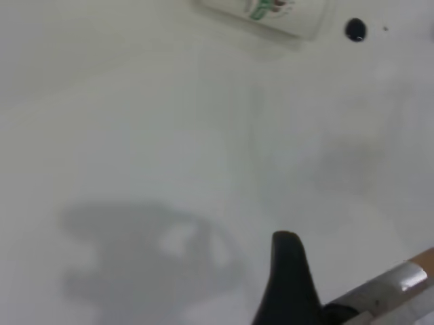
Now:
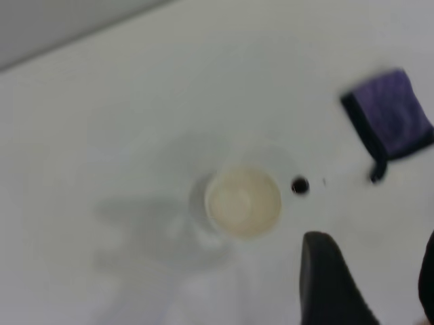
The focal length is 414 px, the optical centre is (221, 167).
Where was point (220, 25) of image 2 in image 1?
out of view
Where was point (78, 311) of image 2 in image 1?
[57, 144]
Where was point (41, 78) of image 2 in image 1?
out of view
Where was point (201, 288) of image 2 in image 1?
[221, 137]
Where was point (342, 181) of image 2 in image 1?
[405, 31]
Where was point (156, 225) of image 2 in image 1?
[168, 50]
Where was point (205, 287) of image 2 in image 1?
[226, 136]
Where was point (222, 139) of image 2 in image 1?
out of view
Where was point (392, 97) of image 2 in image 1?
out of view
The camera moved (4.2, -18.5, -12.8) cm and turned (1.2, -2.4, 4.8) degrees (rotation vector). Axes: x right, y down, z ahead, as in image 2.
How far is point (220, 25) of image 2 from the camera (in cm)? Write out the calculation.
Same point in image 1: out of view, so can't triangulate
Depth by eye ≈ 60.6 cm
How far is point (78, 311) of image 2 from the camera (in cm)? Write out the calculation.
Same point in image 1: (57, 144)
Lens distortion: small
Without the rotation = (57, 144) rotated by (-1.2, 2.4, -4.8) degrees = (76, 166)
Parallax in y = 166 − 311 = -145 px
Pixels from centre = 166 − 167 = -1 px
Depth = (focal length × move down − pixels from centre × move ahead) / parallax = (414 × (-18.5) − (-1) × (-12.8)) / (-145) = (-7659 − 12.8) / (-145) = -7671.8 / (-145) = 52.9 cm
